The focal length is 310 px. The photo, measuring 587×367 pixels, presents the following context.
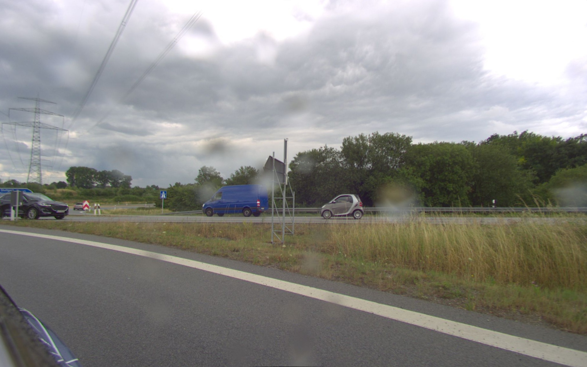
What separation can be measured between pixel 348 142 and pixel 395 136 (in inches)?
219

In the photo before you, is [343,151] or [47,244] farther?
[343,151]

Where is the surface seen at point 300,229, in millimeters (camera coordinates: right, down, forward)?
(436, 1778, 11818)

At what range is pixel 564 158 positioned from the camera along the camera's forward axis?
193ft

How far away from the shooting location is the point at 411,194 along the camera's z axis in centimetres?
3462

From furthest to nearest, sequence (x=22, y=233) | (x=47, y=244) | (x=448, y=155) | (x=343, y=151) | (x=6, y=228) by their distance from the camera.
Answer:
1. (x=343, y=151)
2. (x=448, y=155)
3. (x=6, y=228)
4. (x=22, y=233)
5. (x=47, y=244)

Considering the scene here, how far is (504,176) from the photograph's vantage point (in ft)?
116

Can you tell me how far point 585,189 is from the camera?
35.4m

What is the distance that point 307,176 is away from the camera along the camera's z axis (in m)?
37.9

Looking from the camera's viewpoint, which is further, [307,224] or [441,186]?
[441,186]

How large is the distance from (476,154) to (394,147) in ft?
43.6

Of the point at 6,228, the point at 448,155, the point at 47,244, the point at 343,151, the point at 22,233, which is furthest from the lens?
the point at 343,151

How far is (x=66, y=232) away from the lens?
1007cm

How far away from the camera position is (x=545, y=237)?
272 inches

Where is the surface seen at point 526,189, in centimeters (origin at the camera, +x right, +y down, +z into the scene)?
(2769, 82, 3551)

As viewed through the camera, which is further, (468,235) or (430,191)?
(430,191)

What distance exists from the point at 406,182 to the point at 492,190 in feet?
33.1

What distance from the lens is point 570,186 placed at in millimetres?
36706

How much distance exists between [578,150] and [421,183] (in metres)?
49.2

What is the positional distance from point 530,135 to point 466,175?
175 ft

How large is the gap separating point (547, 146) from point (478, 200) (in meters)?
38.4

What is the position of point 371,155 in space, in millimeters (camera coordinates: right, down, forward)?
(9753, -3133, 35945)

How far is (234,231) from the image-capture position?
37.4ft
